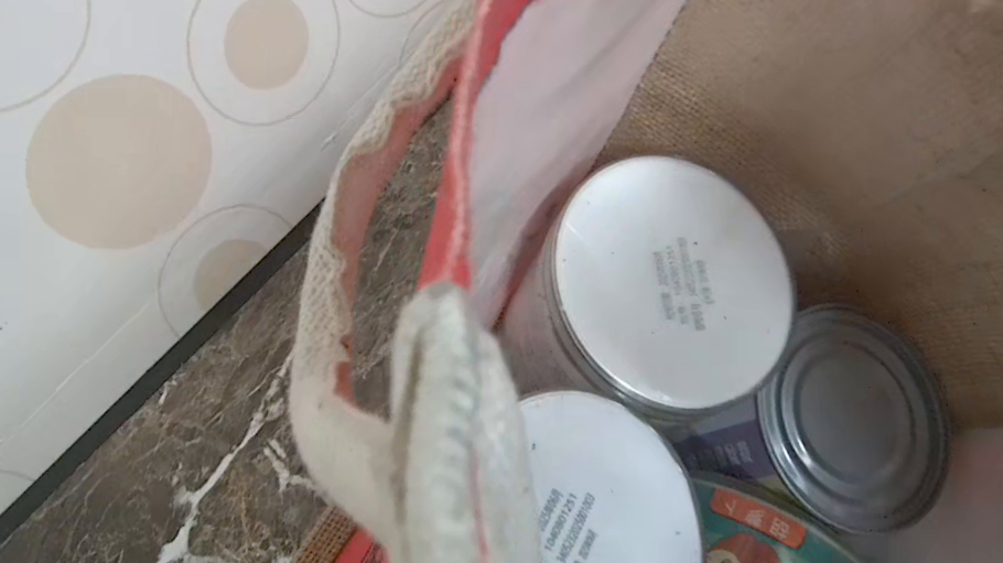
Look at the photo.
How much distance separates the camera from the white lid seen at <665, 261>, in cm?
24.7 cm.
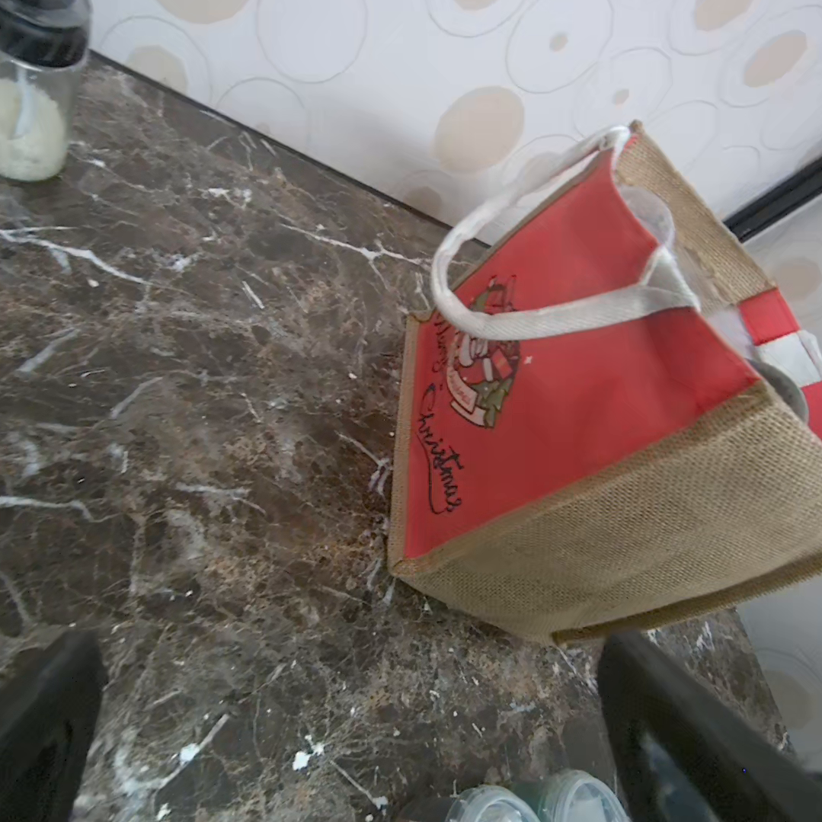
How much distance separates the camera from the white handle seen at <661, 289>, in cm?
24.5 cm.
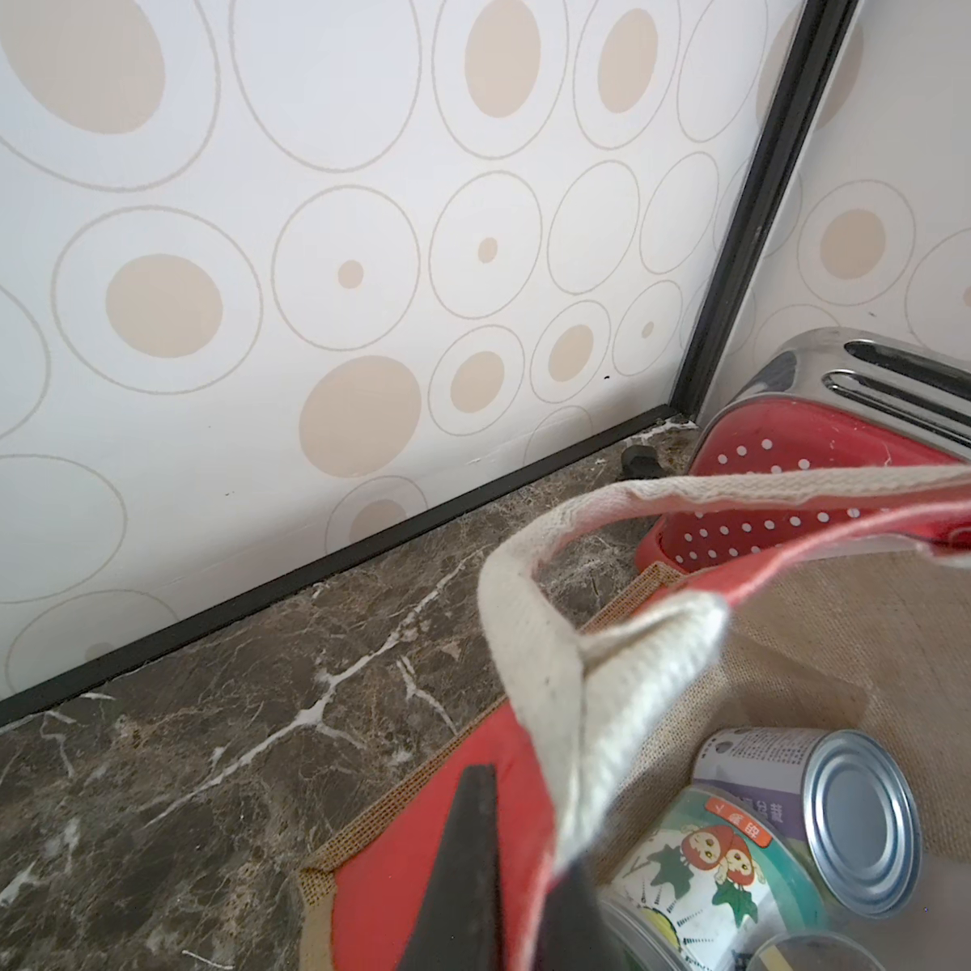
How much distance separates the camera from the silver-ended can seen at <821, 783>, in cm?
25.0 cm.
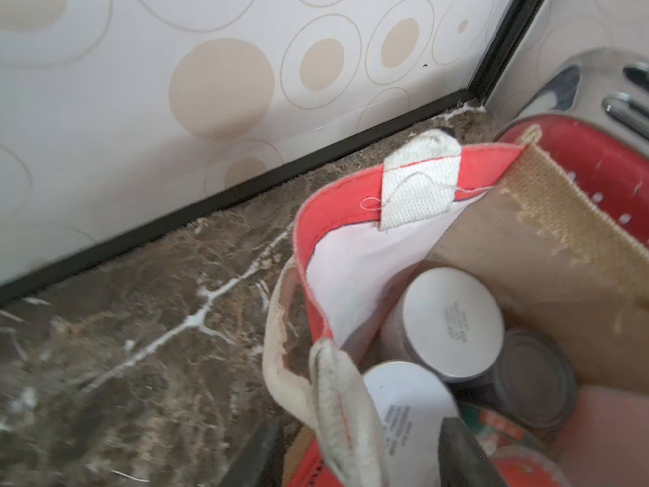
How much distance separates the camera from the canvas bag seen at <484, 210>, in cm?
23.4 cm.
